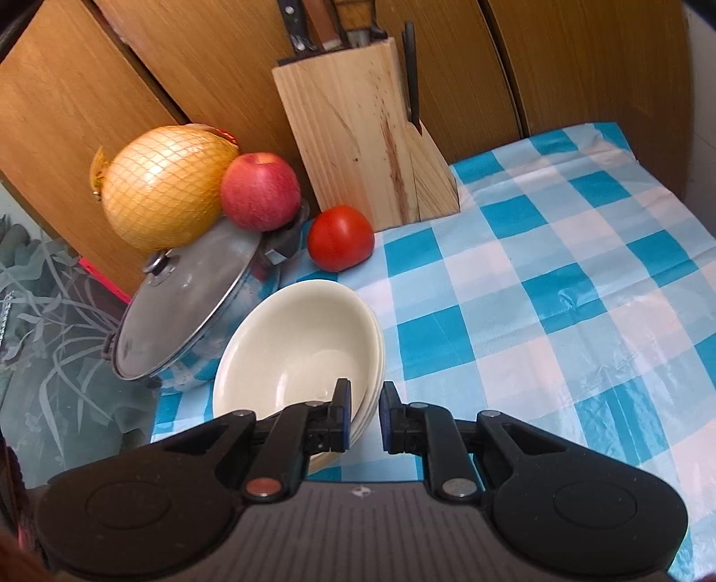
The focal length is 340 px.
- Which would hide a larger part of the camera image when carried close to the lens, the knife block near (366, 158) or the tomato near (341, 239)?
- The knife block
- Suppose the length of the knife block near (366, 158) minus the length of the tomato near (341, 239) came out below zero. Must something have gone wrong?
- Yes
